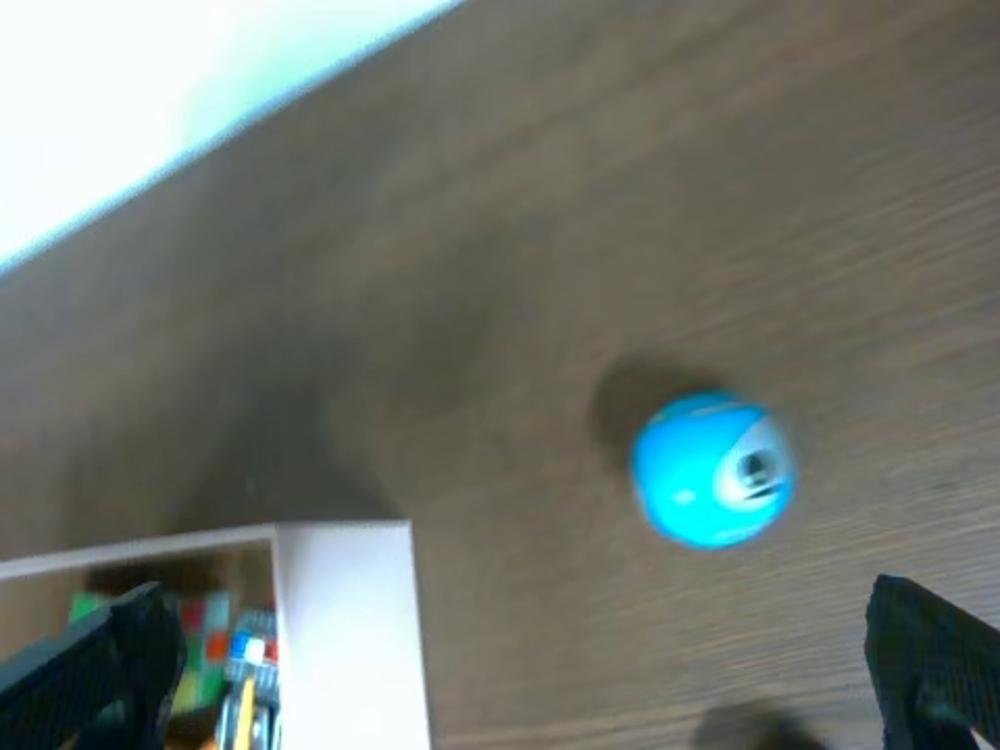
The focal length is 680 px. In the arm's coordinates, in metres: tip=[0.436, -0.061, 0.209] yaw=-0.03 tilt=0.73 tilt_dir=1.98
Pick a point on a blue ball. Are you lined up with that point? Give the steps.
Blue ball: pixel (713, 461)
Going straight down, the gripper lands at: (688, 555)
Error right in the image ≈ 0.017 m
Error up in the image ≈ 0.036 m
Image right, in the arm's axes = (cos(yaw), sin(yaw)) = (cos(-0.03), sin(-0.03)) = (1.000, -0.030)
Image up, in the arm's axes = (-sin(yaw), cos(yaw)) = (0.030, 1.000)
Move = error right × image right + error up × image up = 0.017 × (1.000, -0.030) + 0.036 × (0.030, 1.000) = (0.018, 0.035) m
New position = tip + move = (0.436, -0.061) + (0.018, 0.035) = (0.454, -0.026) m
Distance to move = √(0.018² + 0.035²) = 0.039 m
Lined up (within 0.02 m)? 0.039 ≥ 0.02, so no
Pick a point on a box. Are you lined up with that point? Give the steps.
Box: pixel (326, 573)
Going straight down, the gripper lands at: (688, 555)
Error right in the image ≈ -0.135 m
Error up in the image ≈ -0.007 m
Image right, in the arm's axes = (cos(yaw), sin(yaw)) = (cos(-0.03), sin(-0.03)) = (1.000, -0.030)
Image up, in the arm's axes = (-sin(yaw), cos(yaw)) = (0.030, 1.000)
Move = error right × image right + error up × image up = -0.135 × (1.000, -0.030) + (-0.007) × (0.030, 1.000) = (-0.135, -0.003) m
New position = tip + move = (0.436, -0.061) + (-0.135, -0.003) = (0.301, -0.064) m
Distance to move = √((-0.135)² + (-0.003)²) = 0.135 m
Lined up (within 0.02 m)? 0.135 ≥ 0.02, so no
